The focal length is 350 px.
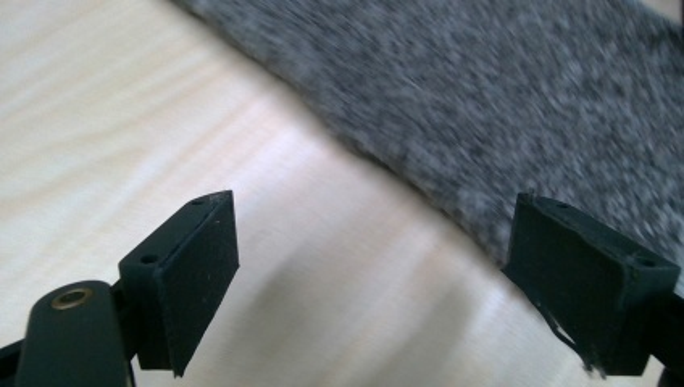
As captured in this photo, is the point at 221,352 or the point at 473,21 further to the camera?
the point at 473,21

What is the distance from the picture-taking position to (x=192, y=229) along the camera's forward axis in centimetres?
7.4

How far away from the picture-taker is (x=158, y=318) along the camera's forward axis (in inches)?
2.53

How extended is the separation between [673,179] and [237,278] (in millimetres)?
165

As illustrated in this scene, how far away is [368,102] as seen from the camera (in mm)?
144

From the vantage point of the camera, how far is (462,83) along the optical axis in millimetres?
149

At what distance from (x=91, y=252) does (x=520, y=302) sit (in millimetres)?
147

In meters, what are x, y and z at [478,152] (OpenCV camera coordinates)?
(0.053, -0.016, 0.135)

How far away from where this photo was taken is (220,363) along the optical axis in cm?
10.7

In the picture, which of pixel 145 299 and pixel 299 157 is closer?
pixel 145 299

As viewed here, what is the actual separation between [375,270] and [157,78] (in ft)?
0.405

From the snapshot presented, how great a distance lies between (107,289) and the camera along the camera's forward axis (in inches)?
2.47

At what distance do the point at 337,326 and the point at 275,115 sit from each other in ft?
0.282

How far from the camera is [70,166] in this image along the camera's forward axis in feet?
0.438

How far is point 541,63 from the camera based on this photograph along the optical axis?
155mm

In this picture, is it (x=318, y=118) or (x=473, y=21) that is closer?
(x=318, y=118)

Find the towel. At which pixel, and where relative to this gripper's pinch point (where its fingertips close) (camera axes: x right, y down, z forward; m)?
(502,105), offset (0.057, -0.044, 0.031)

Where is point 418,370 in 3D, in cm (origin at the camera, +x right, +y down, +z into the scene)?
(2.3, 5.4, 10.7)
